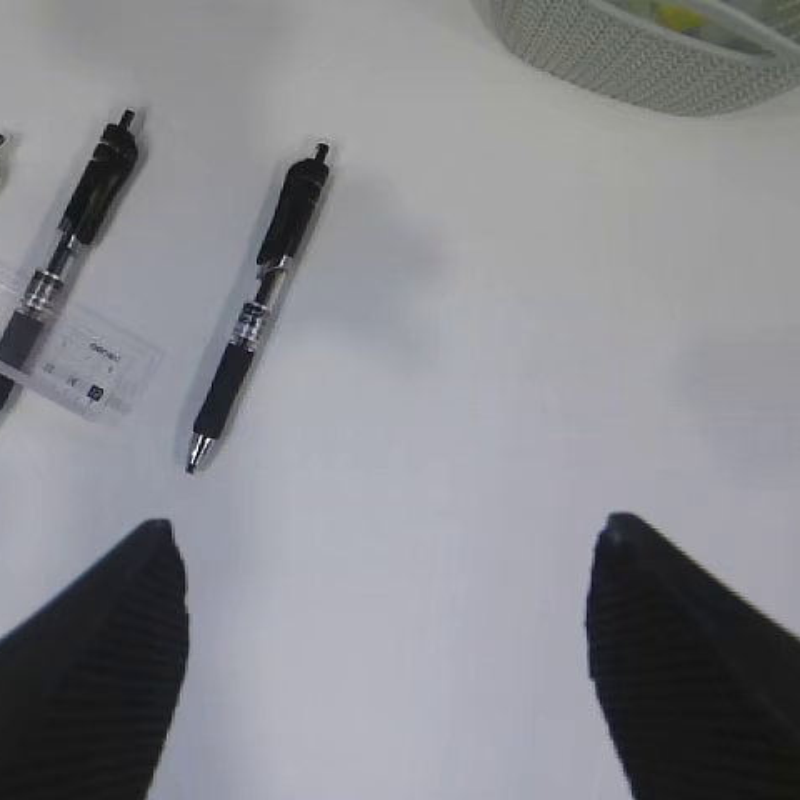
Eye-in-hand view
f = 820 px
Q1. Suppose you drive the end effector forward by 400 millimeters. Would you still come up short of the ruler seen at column 24, row 335?
A1. no

Q2. Suppose you drive the end effector forward by 100 millimeters. Would you still come up short of the pens seen at column 255, row 317?
A2. yes

Q3. Is the pens seen at column 255, row 317 left or right of the gripper, and by how much?
A3. 48 millimeters to the left

Q4. Does the ruler seen at column 24, row 335 lie left or right of the jaws?
A4. left

